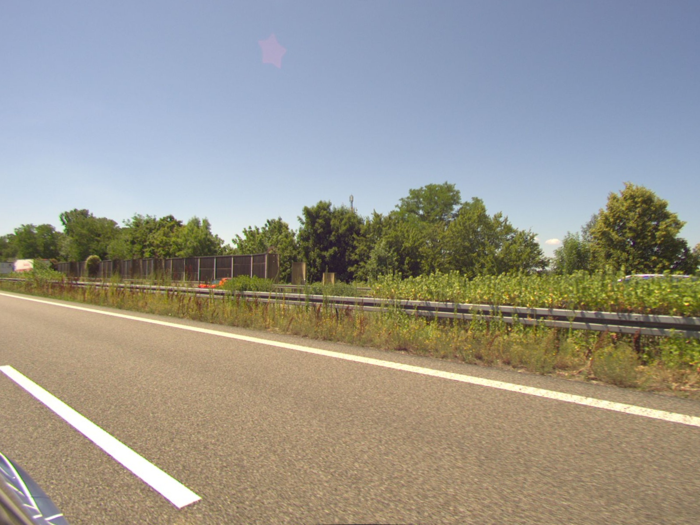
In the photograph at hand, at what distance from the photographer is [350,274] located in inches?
1761

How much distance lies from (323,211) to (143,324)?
35.7 meters

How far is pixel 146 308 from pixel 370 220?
29.8 metres

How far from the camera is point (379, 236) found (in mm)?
42753

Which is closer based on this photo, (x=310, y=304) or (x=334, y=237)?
(x=310, y=304)

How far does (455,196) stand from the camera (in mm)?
43544

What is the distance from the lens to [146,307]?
52.4ft

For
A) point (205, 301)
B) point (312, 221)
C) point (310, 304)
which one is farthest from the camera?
point (312, 221)

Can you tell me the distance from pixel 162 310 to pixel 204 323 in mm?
3578

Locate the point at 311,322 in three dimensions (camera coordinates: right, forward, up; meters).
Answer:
(-0.97, 11.00, -1.46)

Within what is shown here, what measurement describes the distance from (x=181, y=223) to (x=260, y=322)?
66.9m

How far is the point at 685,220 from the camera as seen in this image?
86.1 feet

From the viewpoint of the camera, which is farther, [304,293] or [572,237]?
[572,237]

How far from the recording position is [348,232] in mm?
45434

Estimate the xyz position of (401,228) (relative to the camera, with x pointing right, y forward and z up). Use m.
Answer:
(4.84, 40.75, 3.07)

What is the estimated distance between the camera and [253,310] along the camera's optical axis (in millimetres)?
12925

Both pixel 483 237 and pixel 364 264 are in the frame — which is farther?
pixel 364 264

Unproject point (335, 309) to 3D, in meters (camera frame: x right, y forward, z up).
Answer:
(-0.36, 11.09, -1.14)

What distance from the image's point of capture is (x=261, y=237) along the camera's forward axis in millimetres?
54522

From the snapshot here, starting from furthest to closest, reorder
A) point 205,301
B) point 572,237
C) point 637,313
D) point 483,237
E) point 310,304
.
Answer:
point 483,237 → point 572,237 → point 205,301 → point 310,304 → point 637,313

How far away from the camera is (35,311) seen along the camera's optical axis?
1630 cm

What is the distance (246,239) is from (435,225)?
90.7 feet

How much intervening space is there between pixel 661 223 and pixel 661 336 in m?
31.4
